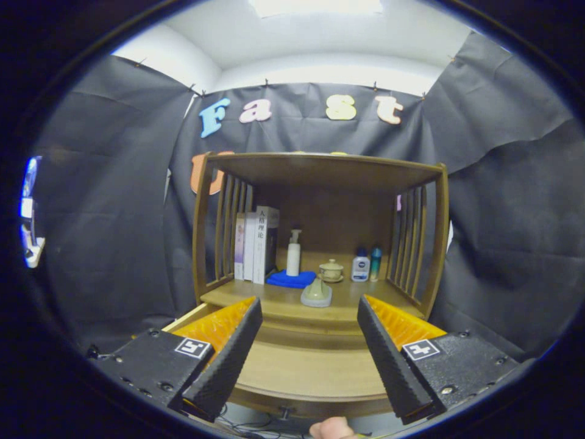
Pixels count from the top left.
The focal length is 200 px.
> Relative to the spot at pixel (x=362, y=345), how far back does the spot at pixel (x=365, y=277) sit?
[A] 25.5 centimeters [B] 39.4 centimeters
[A]
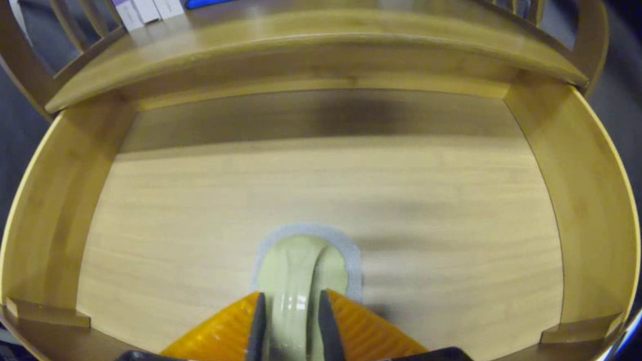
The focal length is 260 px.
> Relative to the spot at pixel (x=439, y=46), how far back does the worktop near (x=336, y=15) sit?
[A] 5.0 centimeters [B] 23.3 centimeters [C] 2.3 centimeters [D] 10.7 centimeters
[C]
